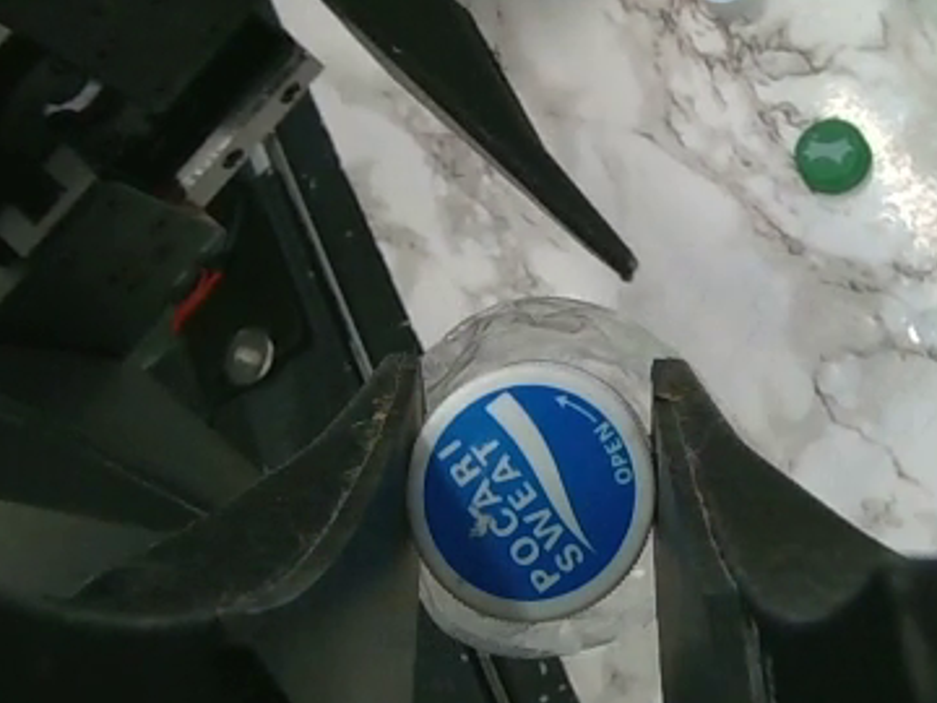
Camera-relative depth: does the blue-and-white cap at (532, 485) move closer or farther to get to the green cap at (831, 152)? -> farther
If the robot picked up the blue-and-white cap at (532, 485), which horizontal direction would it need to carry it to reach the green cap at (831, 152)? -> right
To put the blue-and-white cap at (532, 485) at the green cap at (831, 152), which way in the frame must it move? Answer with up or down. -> up
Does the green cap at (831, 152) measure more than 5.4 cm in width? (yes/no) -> no
